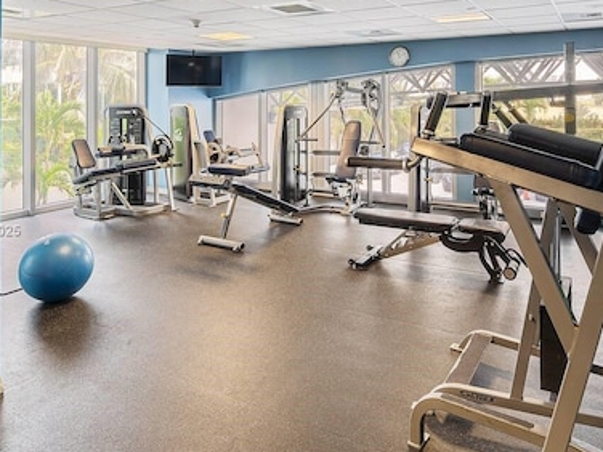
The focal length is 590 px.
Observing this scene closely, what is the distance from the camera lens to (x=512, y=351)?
338 centimetres

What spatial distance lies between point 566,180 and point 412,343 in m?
2.12

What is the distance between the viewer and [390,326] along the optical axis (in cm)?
381

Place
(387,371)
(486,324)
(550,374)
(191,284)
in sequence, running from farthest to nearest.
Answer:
(191,284)
(486,324)
(387,371)
(550,374)

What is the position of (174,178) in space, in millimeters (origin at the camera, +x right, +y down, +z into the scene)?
(-1965, -731, 9298)

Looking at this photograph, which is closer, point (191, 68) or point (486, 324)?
point (486, 324)

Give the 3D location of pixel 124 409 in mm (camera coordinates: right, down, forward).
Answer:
(-804, 838, 2734)

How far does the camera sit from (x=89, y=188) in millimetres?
7958

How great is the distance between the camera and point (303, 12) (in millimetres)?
5744

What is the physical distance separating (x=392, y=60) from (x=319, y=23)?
2.20m

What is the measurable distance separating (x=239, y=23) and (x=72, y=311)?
3.72 meters

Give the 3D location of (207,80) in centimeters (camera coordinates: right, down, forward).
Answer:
(-147, -229, 945)

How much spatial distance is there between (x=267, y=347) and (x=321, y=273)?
67.9 inches

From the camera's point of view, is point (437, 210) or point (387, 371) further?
point (437, 210)

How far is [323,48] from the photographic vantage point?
9068mm

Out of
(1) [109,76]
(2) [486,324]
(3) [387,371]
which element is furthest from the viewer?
(1) [109,76]

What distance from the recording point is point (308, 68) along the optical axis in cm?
925

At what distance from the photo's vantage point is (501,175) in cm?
162

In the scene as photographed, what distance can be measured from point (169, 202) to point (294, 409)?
20.0ft

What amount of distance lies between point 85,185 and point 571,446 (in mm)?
6667

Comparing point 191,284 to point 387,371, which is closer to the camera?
point 387,371

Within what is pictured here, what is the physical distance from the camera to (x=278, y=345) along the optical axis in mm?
3503

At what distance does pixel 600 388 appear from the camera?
2.85 metres
